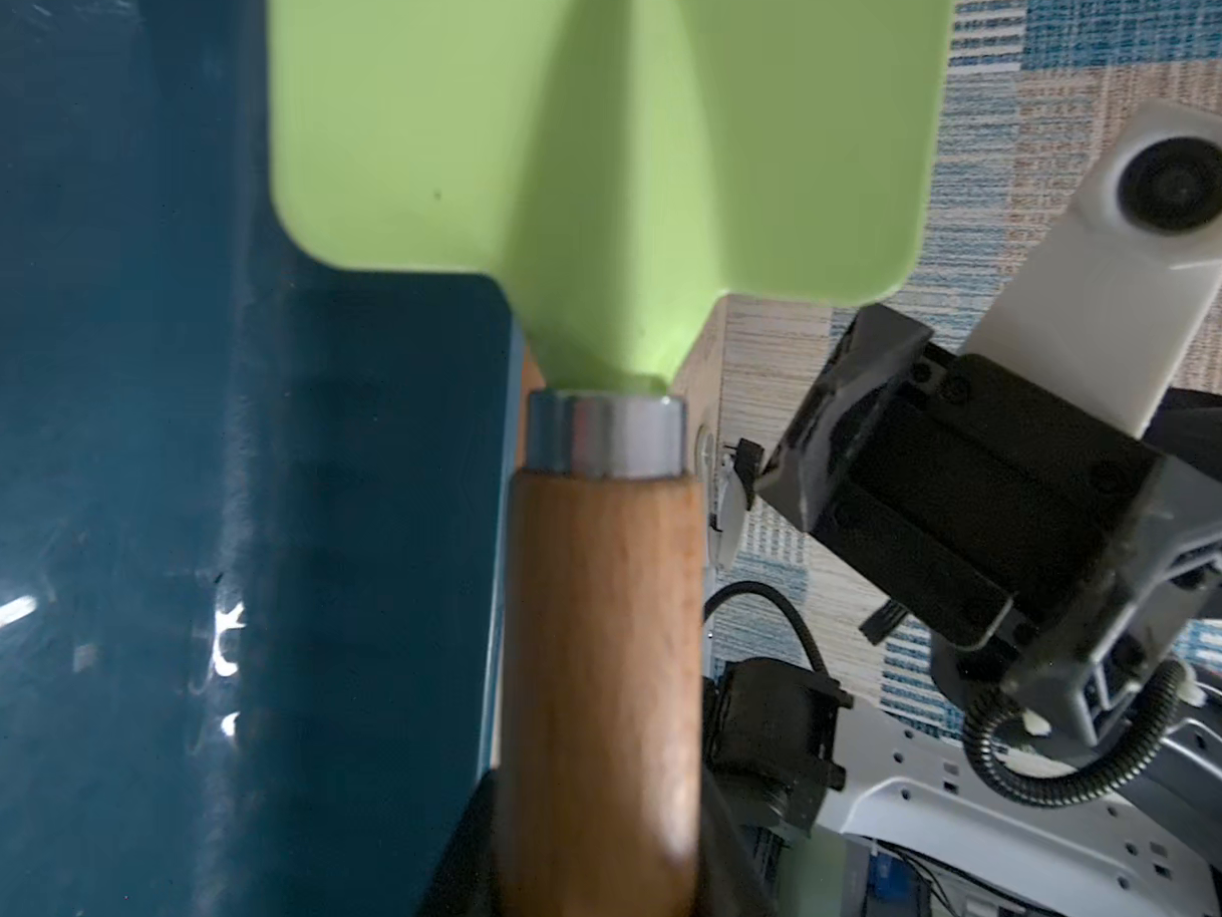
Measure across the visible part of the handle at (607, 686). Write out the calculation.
True size ≈ 2.0 cm
Opposite edges: (502, 684), (700, 689)
Apparent size = √((700 − 502)² + (689 − 684)²) = 198 px
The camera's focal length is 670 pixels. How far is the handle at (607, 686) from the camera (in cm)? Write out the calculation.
Depth = focal length × true size ÷ apparent size = 670 × 2.0 ÷ 198 = 6.8 cm
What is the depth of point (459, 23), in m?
0.064
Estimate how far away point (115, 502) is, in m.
0.149
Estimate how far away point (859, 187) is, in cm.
7.0
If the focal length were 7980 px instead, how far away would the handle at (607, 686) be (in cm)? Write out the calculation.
Depth = focal length × true size ÷ apparent size = 7980 × 2.0 ÷ 198 = 80.6 cm
